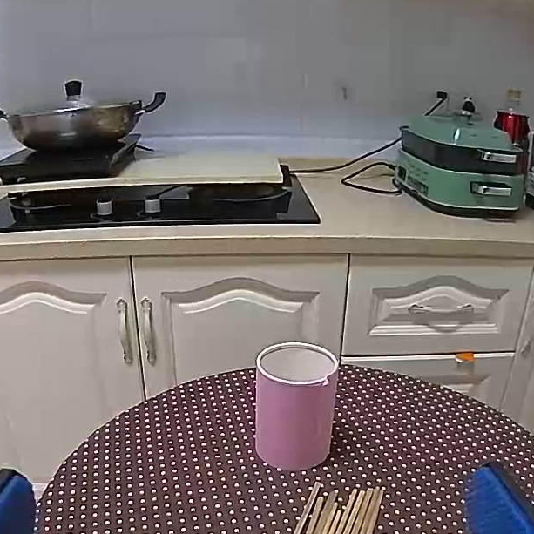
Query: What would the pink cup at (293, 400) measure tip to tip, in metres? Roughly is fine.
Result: The span of the pink cup at (293, 400) along its longest direction is 0.13 m.
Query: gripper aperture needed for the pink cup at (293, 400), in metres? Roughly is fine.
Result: The real-world width of the pink cup at (293, 400) is close to 0.08 m.
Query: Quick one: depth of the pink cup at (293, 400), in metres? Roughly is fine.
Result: In this image, the depth of the pink cup at (293, 400) is roughly 0.50 m.
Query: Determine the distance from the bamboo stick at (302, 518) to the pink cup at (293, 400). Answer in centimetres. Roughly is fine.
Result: The direct distance between the bamboo stick at (302, 518) and the pink cup at (293, 400) works out to 11 cm.
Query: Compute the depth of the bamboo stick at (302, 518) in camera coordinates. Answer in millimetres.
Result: Measured from the camera, the bamboo stick at (302, 518) is 468 mm away.
